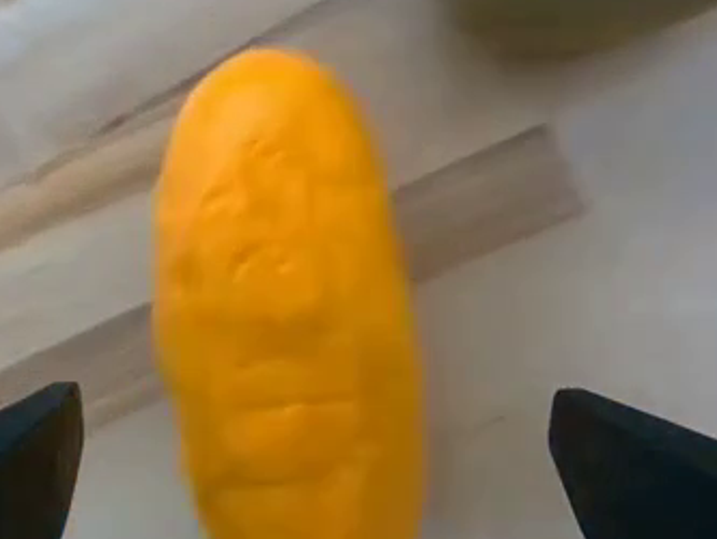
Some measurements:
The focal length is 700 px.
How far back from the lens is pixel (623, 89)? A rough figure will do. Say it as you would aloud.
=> Seventeen centimetres.
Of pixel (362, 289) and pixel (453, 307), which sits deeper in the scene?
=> Pixel (453, 307).
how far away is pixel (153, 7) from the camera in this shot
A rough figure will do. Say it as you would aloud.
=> Seventeen centimetres.
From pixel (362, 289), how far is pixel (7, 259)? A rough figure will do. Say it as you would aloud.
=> Eleven centimetres.
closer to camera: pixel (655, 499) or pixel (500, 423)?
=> Pixel (655, 499).
